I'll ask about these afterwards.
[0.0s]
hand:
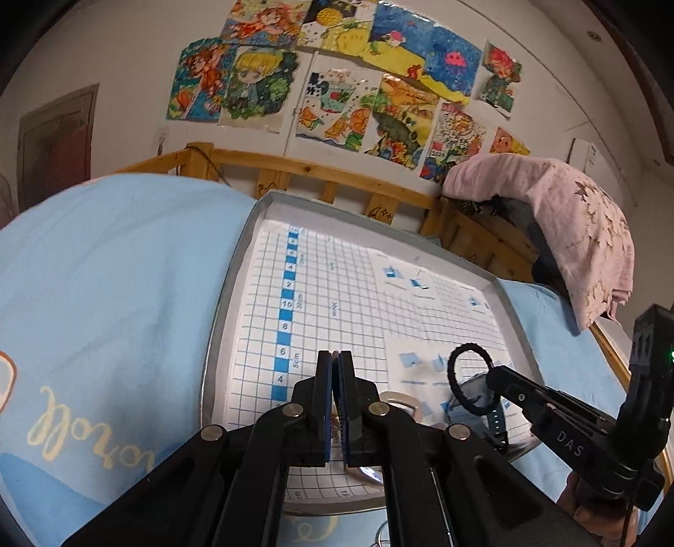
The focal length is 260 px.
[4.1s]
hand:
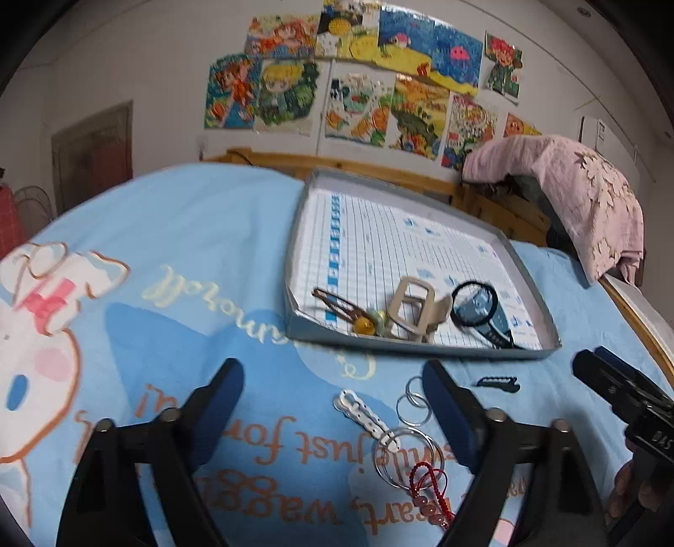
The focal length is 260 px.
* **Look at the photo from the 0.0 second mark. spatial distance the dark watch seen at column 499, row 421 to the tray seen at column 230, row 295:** 24.9 centimeters.
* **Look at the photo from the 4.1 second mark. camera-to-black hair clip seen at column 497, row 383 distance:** 19.8 centimeters.
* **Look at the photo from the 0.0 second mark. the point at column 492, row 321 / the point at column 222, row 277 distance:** 34.5 centimeters.
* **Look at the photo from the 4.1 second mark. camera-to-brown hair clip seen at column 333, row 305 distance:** 22.5 centimeters.
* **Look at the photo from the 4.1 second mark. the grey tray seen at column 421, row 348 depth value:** 20.3 centimeters.
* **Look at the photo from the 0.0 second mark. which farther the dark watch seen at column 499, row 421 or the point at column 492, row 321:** The point at column 492, row 321.
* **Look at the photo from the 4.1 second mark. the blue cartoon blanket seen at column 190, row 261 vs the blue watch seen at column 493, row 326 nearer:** The blue cartoon blanket.
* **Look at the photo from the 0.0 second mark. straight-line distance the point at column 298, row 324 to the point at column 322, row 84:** 98.1 centimeters.
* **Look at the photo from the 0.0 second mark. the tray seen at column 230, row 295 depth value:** 16.4 centimeters.
